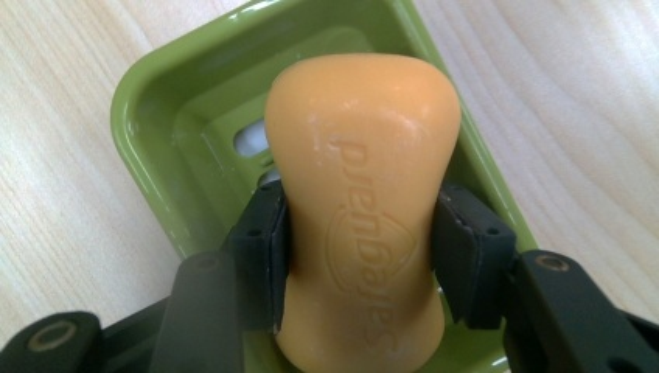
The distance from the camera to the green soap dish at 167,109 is 10 centimetres.
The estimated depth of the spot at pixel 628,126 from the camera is 14 centimetres.
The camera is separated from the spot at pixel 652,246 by 14 centimetres.
